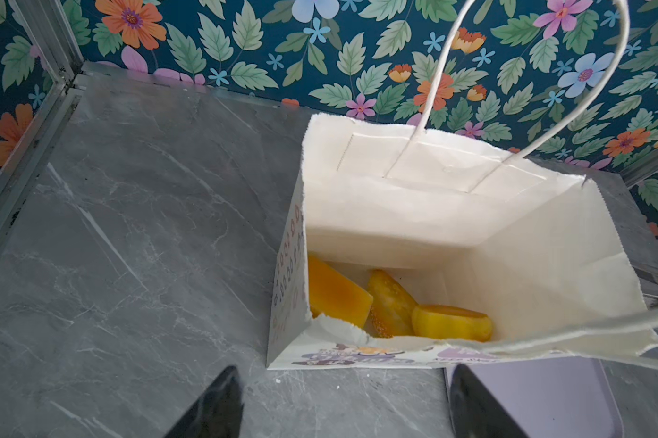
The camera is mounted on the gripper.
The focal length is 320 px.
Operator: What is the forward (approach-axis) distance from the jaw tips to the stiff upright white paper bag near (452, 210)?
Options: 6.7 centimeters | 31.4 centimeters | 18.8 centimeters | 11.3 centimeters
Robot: 18.8 centimeters
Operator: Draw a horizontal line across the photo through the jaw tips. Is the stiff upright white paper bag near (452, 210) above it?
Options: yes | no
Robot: yes
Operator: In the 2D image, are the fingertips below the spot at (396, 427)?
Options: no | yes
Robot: no
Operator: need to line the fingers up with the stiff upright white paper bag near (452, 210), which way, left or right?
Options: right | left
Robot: right
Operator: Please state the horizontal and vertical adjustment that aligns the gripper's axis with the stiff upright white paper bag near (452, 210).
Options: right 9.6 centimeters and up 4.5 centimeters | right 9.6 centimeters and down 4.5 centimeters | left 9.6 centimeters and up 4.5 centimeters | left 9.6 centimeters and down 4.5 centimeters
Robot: right 9.6 centimeters and down 4.5 centimeters
